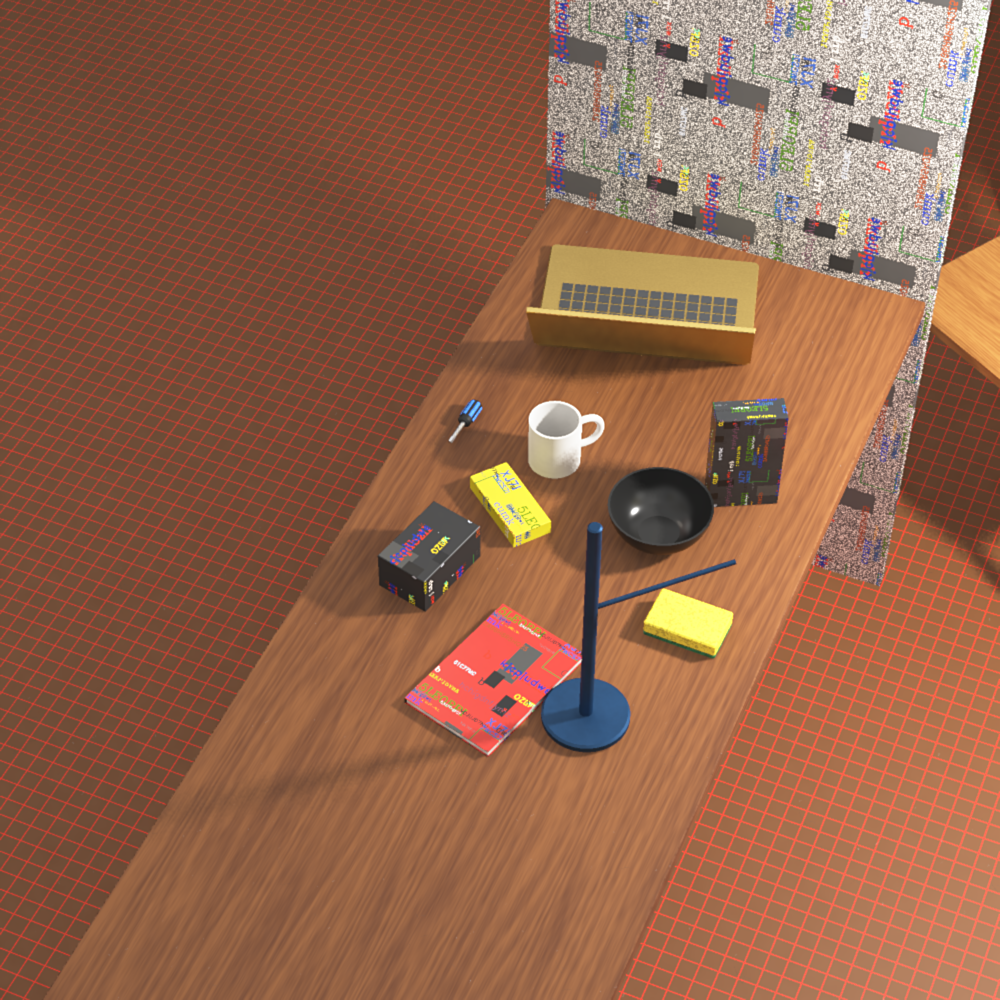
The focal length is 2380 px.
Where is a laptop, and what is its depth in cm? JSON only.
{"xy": [647, 297], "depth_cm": 356.4}
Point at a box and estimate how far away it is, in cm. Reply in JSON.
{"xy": [510, 504], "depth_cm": 326.6}
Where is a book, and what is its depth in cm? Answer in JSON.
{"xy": [494, 679], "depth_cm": 307.7}
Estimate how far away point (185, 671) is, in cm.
392.7
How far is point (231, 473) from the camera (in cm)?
422.9
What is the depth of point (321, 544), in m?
4.12
